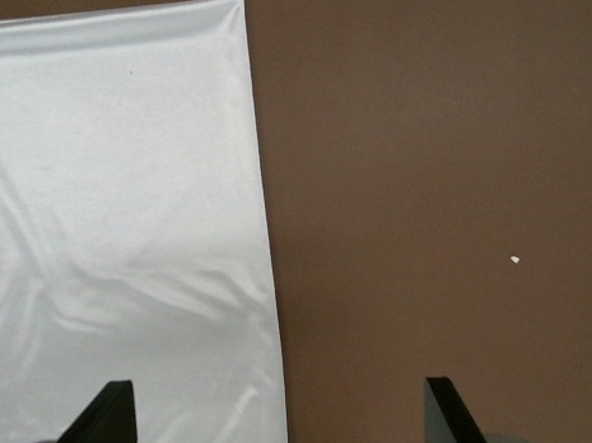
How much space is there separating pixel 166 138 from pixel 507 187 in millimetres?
422

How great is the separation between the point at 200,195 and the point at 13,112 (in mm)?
259

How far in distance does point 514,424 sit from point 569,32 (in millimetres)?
486

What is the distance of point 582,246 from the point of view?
1.923ft

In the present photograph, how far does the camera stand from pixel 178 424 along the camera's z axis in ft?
2.148

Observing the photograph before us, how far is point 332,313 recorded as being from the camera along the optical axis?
0.622 meters

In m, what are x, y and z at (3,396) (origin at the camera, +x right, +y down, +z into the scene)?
(-0.387, 0.232, 0.669)

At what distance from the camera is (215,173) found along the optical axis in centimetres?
61.3

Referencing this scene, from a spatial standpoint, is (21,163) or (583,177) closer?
(583,177)

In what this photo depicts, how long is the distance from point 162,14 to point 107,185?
221 millimetres

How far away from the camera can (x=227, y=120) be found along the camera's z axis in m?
0.604

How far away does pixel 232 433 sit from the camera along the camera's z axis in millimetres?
650

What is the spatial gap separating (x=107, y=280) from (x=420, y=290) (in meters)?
0.397

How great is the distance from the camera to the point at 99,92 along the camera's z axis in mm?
612

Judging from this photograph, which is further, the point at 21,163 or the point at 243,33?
the point at 21,163

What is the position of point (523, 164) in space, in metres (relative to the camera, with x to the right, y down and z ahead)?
(0.275, -0.068, 0.581)

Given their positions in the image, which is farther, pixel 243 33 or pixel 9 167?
pixel 9 167

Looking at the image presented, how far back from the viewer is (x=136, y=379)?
653 millimetres

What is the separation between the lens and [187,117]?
0.608 metres

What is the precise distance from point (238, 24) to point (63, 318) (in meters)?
0.436

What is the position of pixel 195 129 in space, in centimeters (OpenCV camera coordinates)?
(-12.3, -11.4, 60.9)
